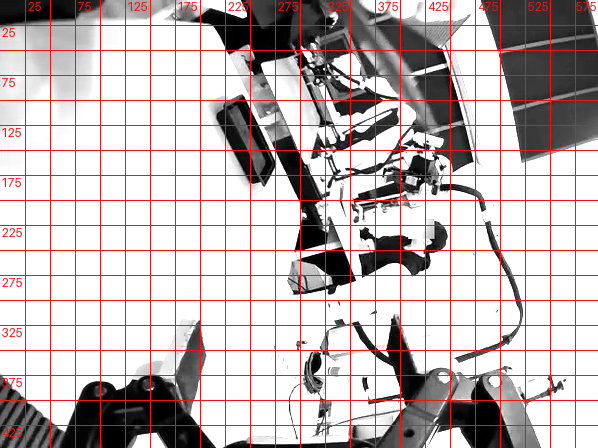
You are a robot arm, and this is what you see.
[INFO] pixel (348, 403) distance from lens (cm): 118.4
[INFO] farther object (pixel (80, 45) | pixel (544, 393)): pixel (544, 393)
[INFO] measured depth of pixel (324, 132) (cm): 262.4
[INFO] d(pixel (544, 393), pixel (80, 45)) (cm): 104.8
